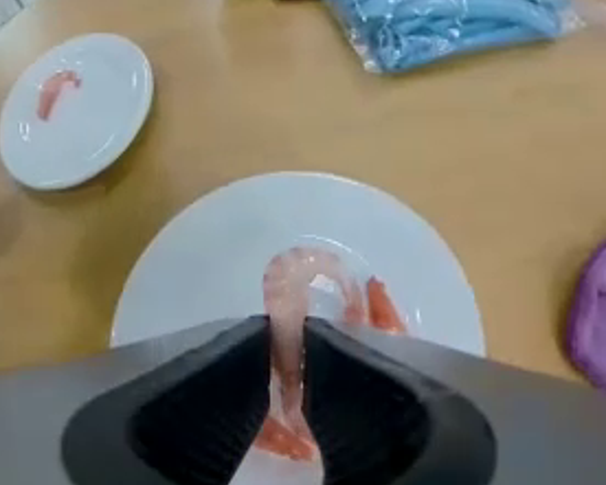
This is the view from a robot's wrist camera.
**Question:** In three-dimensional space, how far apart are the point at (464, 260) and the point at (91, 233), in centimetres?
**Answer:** 19.4

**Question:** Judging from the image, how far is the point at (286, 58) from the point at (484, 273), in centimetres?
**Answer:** 18.8

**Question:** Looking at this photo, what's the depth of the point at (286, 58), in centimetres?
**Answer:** 21.3

